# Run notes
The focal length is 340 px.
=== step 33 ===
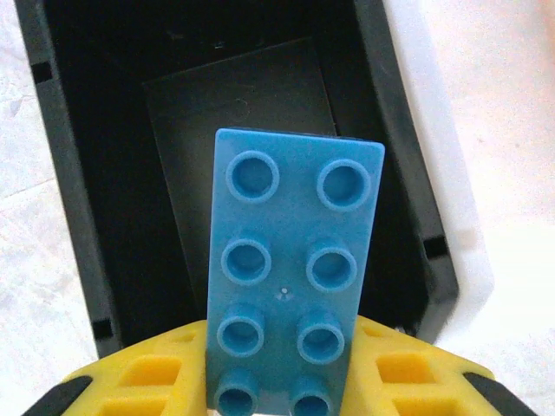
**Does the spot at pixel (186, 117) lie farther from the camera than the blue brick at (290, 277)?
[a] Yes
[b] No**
[a]

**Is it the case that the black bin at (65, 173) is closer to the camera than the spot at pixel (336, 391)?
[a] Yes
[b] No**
[b]

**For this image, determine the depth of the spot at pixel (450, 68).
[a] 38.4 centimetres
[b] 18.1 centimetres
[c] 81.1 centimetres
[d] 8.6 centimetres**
[b]

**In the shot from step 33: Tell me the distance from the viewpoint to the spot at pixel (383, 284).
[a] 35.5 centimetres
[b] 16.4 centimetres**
[b]

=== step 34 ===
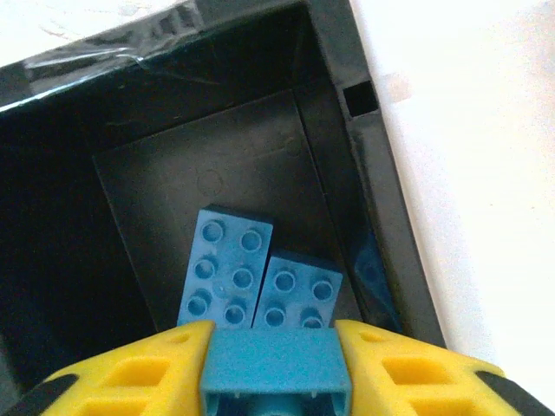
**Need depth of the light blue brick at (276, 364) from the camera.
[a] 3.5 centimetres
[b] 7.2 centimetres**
[b]

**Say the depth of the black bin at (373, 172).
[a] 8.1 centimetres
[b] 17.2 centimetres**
[a]

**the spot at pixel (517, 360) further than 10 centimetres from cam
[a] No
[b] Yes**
[b]

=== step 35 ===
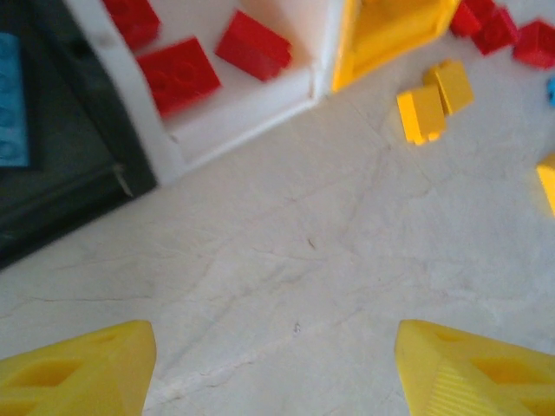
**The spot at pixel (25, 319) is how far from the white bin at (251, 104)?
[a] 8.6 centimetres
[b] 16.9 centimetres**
[b]

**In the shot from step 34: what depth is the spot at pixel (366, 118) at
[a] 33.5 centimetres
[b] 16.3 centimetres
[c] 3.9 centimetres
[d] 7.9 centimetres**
[d]

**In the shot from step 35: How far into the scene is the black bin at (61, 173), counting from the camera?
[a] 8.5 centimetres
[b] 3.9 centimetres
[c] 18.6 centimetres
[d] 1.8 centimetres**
[c]

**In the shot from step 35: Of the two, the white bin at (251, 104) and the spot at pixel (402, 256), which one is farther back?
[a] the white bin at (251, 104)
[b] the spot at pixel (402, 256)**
[b]

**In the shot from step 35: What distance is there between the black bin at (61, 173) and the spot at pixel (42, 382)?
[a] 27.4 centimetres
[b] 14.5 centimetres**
[b]

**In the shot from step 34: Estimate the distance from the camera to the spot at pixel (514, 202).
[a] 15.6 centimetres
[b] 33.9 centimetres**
[a]

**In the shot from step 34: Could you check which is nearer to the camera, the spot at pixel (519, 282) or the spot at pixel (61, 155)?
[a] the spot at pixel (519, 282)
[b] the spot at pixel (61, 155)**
[b]

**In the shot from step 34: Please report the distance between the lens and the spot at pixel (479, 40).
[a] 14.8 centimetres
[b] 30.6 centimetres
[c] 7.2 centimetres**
[a]

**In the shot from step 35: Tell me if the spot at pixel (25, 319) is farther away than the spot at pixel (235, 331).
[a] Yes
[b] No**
[b]

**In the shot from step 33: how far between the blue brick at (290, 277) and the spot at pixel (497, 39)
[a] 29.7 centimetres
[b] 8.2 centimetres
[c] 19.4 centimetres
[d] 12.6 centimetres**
[c]

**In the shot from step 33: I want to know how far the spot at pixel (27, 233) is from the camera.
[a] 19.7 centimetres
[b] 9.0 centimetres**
[a]

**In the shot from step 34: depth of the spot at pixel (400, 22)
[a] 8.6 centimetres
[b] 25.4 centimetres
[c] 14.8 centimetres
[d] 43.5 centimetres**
[c]

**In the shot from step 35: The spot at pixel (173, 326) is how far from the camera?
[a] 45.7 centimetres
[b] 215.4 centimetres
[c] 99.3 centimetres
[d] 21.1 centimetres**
[d]

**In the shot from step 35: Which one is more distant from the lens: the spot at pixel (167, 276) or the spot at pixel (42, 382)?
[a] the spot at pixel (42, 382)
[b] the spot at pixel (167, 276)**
[b]

